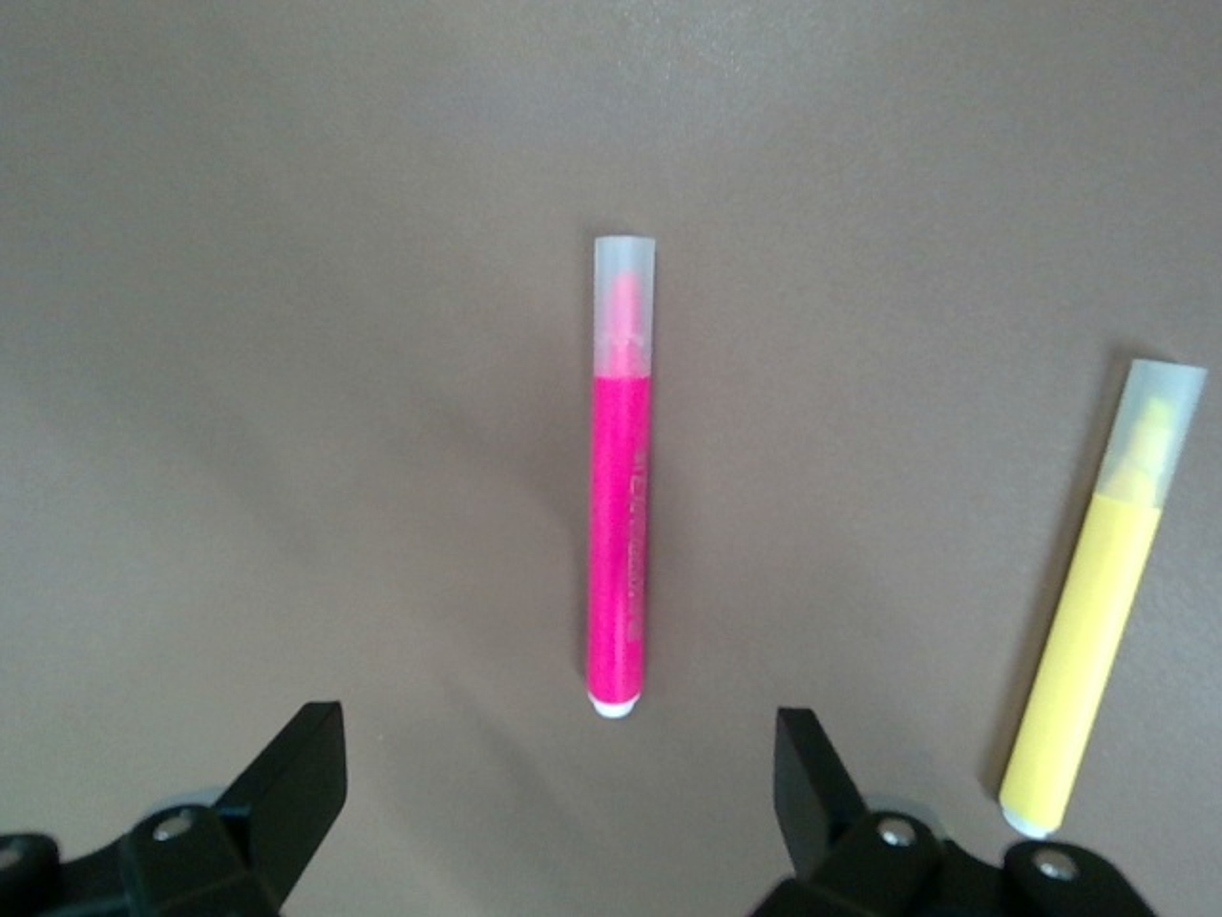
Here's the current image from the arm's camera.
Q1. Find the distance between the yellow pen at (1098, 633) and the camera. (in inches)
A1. about 7.4in

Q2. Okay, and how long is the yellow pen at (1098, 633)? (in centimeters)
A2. about 13.1cm

